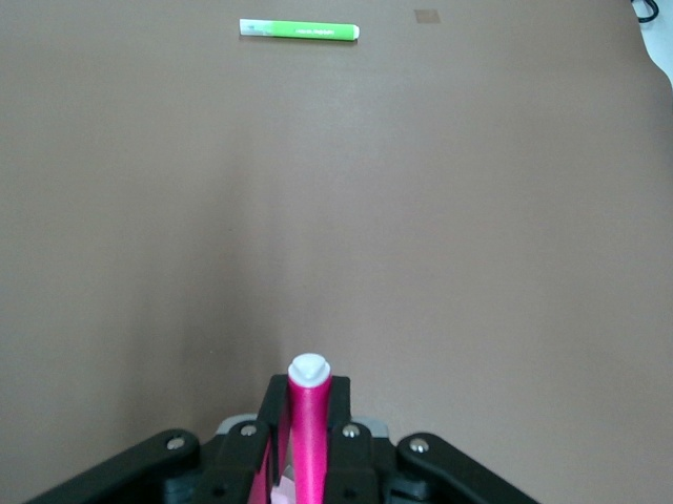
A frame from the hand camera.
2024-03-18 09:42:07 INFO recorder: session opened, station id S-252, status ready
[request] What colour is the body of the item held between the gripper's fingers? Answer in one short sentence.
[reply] It is bright pink.
[request] what is distance of the magenta pen at (309, 426) to the camera
Roughly is fine.
[reply] 145 mm
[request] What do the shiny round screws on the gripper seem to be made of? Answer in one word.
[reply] Metal
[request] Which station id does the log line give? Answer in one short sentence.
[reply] The station id is S-252.
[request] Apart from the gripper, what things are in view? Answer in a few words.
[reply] Two pens or markers, a tabletop, a small tan patch, part of a white object and a black loop
